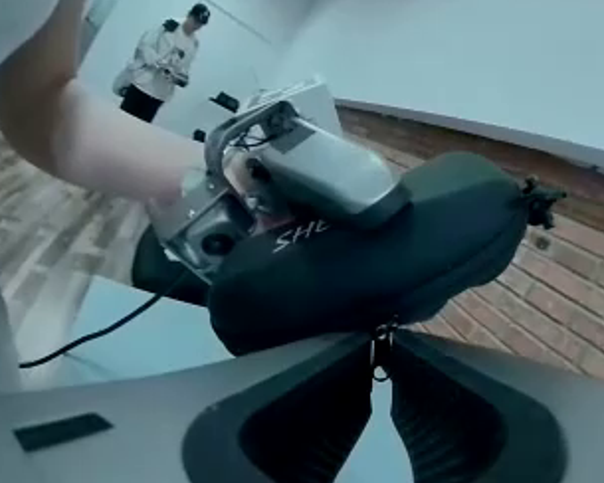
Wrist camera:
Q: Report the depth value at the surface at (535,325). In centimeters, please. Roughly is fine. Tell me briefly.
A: The estimated depth of the surface at (535,325) from the camera is 56 centimeters.
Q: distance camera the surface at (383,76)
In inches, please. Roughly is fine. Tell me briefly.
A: The surface at (383,76) appears at a camera distance of 46 inches.
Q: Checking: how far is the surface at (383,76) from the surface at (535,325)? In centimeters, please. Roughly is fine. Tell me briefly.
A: The distance from the surface at (383,76) to the surface at (535,325) is 116 centimeters.
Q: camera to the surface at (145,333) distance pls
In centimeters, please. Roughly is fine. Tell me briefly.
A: From where the picture was taken, the surface at (145,333) is about 55 centimeters away.
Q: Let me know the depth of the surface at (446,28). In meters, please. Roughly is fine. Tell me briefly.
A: The surface at (446,28) has a depth from the camera of 0.90 meters.
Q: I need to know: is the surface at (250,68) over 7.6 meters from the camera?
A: No
